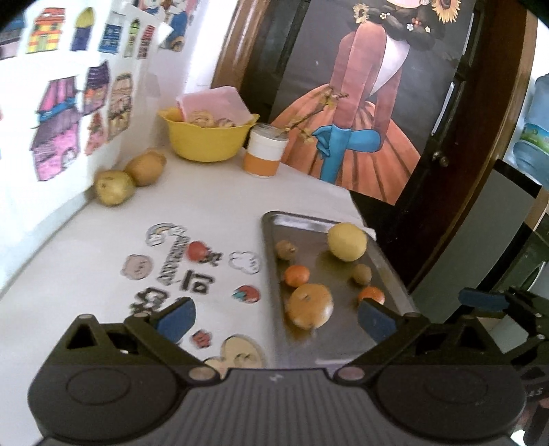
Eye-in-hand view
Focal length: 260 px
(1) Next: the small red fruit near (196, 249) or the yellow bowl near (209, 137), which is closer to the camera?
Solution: The small red fruit.
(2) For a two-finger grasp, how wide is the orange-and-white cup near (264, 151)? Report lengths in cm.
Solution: About 8 cm.
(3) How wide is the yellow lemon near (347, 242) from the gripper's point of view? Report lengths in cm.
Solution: About 6 cm.
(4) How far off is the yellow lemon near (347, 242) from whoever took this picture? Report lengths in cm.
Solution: About 35 cm.
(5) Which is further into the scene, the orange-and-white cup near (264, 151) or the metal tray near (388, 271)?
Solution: The orange-and-white cup.
